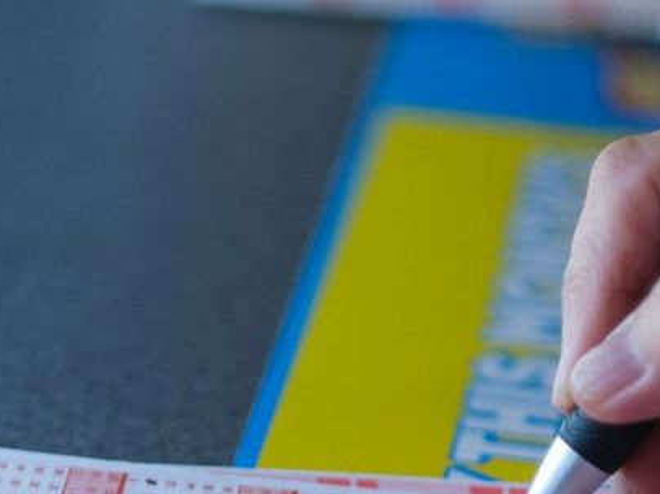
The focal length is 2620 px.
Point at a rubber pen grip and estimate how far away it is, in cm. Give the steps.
Location: (603, 439)
Endpoints: (558, 434), (641, 444)
Size in the image = √((641 - 558)² + (444 - 434)²) = 84 px
Real size ≈ 1.3 cm
Distance from the camera = focal length · real size / size in the image = 2620 · 1.3 / 84 = 40.5 cm
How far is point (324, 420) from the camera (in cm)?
46.2
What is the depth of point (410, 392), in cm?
47.4
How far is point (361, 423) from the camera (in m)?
0.462
